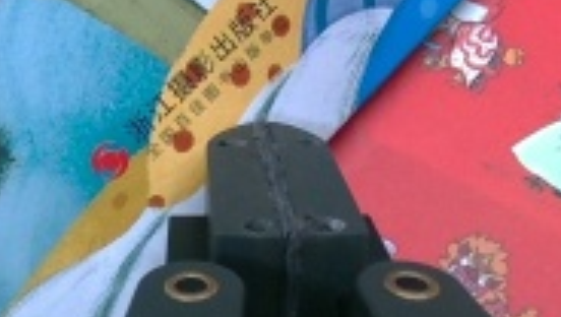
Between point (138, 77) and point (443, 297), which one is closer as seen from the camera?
point (443, 297)

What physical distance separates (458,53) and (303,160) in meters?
0.050

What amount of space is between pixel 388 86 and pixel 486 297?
3.9 centimetres

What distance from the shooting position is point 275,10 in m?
0.104

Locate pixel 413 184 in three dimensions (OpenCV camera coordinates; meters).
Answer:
(0.022, 0.004, 0.117)

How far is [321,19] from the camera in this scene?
10.9 cm

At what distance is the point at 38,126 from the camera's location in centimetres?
8.9

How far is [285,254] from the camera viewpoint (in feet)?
0.242

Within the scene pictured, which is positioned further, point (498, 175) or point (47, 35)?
point (498, 175)

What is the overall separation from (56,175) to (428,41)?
0.240 ft

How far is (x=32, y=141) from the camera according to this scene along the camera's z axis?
0.292 feet

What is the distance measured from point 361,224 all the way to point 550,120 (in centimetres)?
5.8

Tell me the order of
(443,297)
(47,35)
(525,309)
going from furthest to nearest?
(525,309)
(47,35)
(443,297)

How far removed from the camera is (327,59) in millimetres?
109

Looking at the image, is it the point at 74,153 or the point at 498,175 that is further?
the point at 498,175

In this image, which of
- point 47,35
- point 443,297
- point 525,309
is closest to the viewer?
point 443,297

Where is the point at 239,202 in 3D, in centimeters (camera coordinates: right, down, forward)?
(-0.5, 0.5, 7.9)

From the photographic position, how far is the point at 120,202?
0.312 feet

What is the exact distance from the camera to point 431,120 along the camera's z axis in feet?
0.397

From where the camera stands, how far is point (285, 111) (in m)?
0.102

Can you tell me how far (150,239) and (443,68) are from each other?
63 mm

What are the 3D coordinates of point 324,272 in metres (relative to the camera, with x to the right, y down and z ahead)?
(0.005, 0.013, 0.075)

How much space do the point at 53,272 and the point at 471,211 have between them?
68 mm
